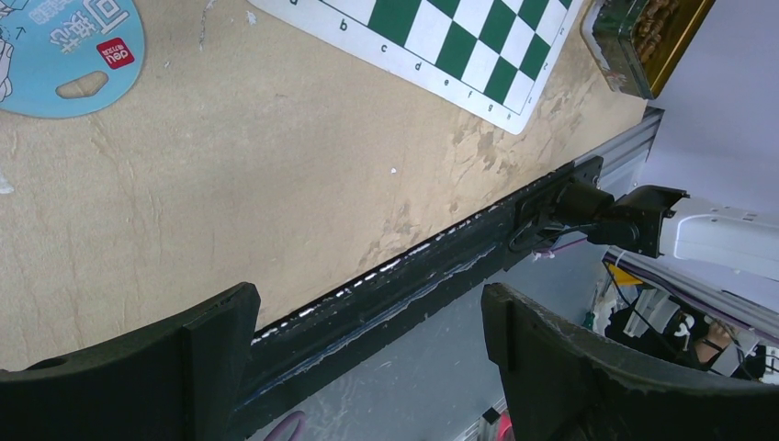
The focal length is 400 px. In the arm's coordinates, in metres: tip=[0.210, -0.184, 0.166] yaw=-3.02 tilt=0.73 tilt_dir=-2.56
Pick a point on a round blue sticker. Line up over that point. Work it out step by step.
Round blue sticker: at (72, 40)
Spot straight below the gripper: (228, 166)
Gap right in the picture ≈ -0.058 m
Gap up in the picture ≈ 0.078 m
Picture right, in the arm's axes = (cos(yaw), sin(yaw)) = (cos(-3.02), sin(-3.02)) = (-0.993, -0.121)
Picture up, in the arm's axes = (-sin(yaw), cos(yaw)) = (0.121, -0.993)
Move = gap right × picture right + gap up × picture up = -0.058 × (-0.993, -0.121) + 0.078 × (0.121, -0.993) = (0.067, -0.070) m
New position = tip + move = (0.210, -0.184) + (0.067, -0.070) = (0.277, -0.254) m
Distance to move = √(0.067² + (-0.070)²) = 0.097 m
Lined up to begin with (within 0.02 m)? 0.097 ≥ 0.02, so no
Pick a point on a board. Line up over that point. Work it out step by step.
Board: at (471, 48)
Spot straight below the gripper: (228, 166)
Gap right in the picture ≈ 0.218 m
Gap up in the picture ≈ 0.057 m
Picture right, in the arm's axes = (cos(yaw), sin(yaw)) = (cos(-3.02), sin(-3.02)) = (-0.993, -0.121)
Picture up, in the arm's axes = (-sin(yaw), cos(yaw)) = (0.121, -0.993)
Move = gap right × picture right + gap up × picture up = 0.218 × (-0.993, -0.121) + 0.057 × (0.121, -0.993) = (-0.210, -0.083) m
New position = tip + move = (0.210, -0.184) + (-0.210, -0.083) = (0.000, -0.267) m
Distance to move = √((-0.210)² + (-0.083)²) = 0.226 m
Lined up to begin with (within 0.02 m)? 0.226 ≥ 0.02, so no
